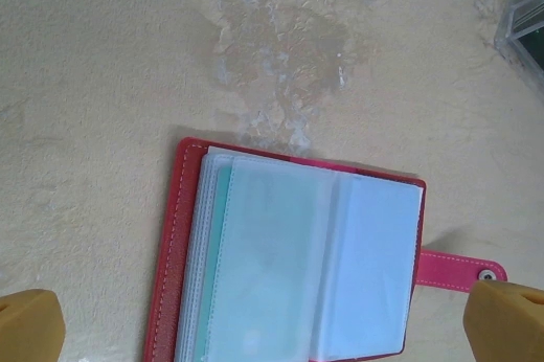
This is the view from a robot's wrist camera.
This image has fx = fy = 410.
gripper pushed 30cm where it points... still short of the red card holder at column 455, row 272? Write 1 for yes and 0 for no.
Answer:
0
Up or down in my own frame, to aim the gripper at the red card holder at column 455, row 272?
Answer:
Down.
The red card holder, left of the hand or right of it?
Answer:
Right.
